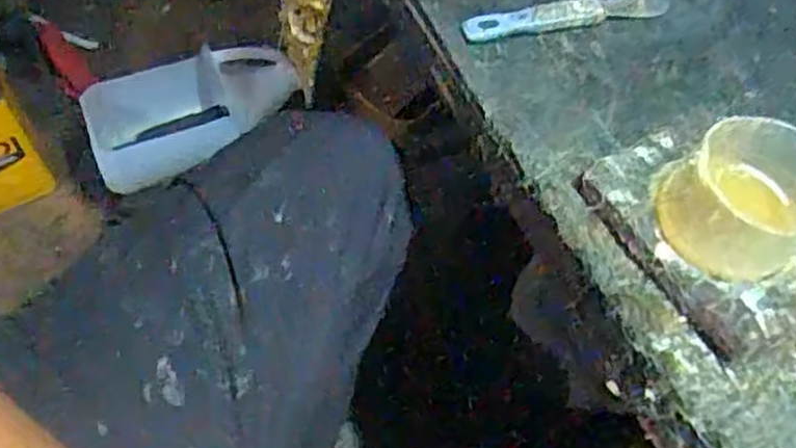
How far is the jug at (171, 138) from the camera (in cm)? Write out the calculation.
Edges: (91, 146), (298, 76)
Real span ~ 27.5 cm
Span in the image = sqrt((298 - 91)**2 + (146 - 76)**2) = 219 px
Focal length ~ 750 px
Depth = focal length * real span / span in the image = 750 * 27.5 / 219 = 94.2 cm
